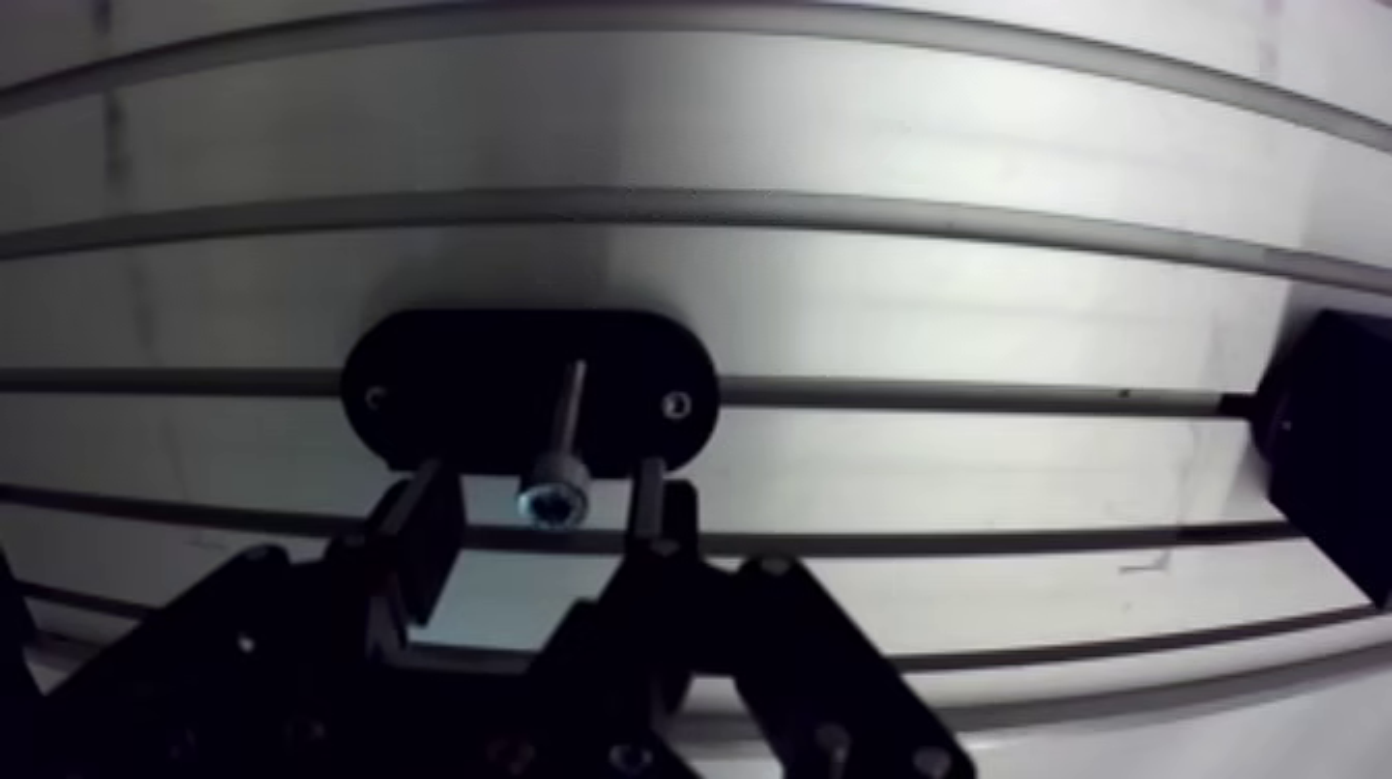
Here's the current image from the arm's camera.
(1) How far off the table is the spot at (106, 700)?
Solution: It's 13.8 centimetres up.
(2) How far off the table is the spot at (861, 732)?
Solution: Its height is 13.3 centimetres.
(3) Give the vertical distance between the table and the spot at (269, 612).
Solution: Its height is 11.1 centimetres.
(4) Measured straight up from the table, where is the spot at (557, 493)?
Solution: Its height is 5.5 centimetres.
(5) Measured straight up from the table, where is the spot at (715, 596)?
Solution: Its height is 9.8 centimetres.
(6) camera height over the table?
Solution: The camera is at 20.0 centimetres.
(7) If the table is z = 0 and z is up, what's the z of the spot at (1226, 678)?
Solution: Its height is 0.0 centimetres.
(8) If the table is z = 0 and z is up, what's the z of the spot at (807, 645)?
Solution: It's 11.4 centimetres up.
